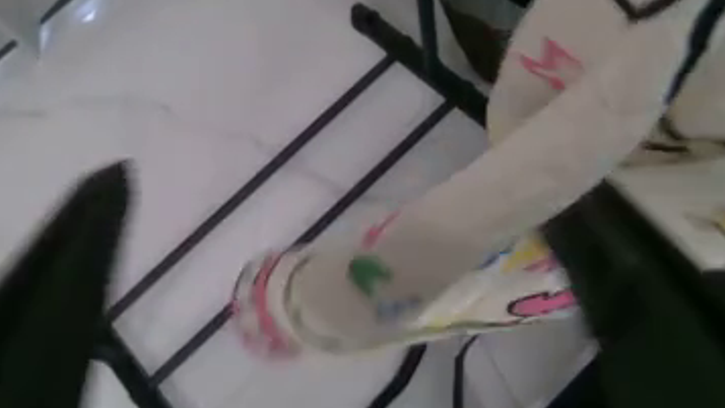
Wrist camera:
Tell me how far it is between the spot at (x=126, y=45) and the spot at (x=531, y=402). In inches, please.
37.9
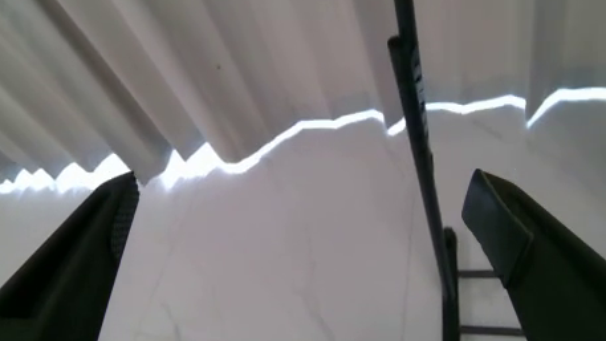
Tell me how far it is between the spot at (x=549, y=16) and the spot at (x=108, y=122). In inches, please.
49.8
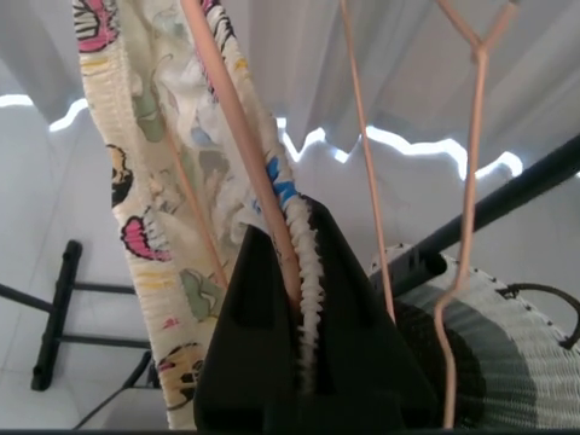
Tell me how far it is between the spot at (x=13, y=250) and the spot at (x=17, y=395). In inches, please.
15.2
